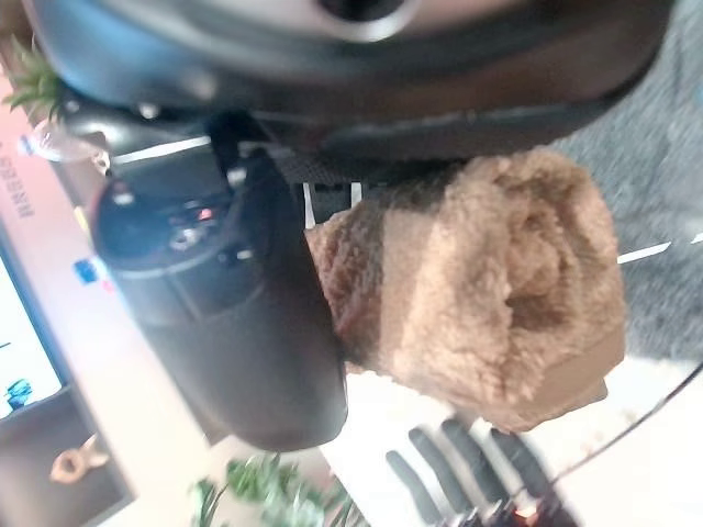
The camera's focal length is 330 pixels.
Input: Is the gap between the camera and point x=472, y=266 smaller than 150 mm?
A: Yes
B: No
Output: A
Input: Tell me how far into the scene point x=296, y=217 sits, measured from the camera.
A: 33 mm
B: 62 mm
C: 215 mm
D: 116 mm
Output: B
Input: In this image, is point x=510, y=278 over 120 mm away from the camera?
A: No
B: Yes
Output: A
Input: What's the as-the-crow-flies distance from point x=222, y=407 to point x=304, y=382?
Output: 18 mm
